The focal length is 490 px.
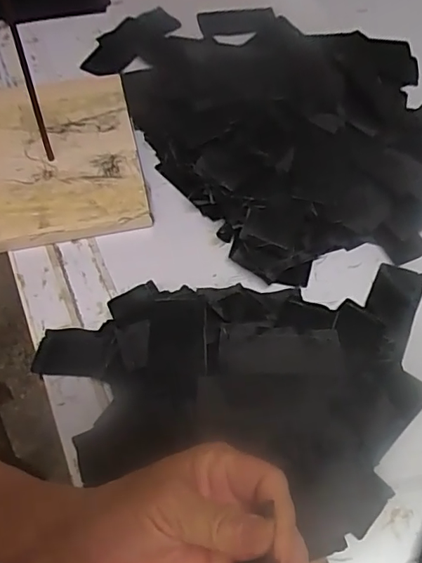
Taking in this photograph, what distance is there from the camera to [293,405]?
43.5 cm

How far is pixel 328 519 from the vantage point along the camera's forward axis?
390 mm

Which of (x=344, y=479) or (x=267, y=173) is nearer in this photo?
(x=344, y=479)

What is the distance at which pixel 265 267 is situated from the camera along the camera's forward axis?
0.54 meters

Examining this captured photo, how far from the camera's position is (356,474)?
41.1 centimetres

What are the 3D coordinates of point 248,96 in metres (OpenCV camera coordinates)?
(0.046, -0.201, 0.610)

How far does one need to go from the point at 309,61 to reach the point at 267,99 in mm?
123

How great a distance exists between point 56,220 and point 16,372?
895 mm

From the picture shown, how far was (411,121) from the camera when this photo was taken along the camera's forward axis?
2.256 ft

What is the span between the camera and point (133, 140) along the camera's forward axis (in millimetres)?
666

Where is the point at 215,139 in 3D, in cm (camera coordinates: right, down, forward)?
(0.7, -14.5, 57.2)

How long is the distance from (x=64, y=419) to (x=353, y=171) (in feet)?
1.30

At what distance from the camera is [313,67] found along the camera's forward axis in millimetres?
668

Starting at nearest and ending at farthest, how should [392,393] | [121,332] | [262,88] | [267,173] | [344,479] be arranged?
[344,479] → [392,393] → [121,332] → [267,173] → [262,88]

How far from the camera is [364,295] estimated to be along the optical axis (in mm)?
535

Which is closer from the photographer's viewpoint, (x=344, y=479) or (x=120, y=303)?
(x=344, y=479)

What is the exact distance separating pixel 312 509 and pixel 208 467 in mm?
219

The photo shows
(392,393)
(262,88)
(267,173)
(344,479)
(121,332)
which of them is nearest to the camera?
(344,479)

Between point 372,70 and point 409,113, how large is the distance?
78mm

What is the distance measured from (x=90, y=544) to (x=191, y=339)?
0.28 metres

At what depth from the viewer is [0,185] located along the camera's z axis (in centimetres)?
63.2

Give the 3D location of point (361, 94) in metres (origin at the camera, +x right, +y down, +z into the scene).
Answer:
(0.196, -0.230, 0.678)

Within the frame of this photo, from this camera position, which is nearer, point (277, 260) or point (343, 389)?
point (343, 389)
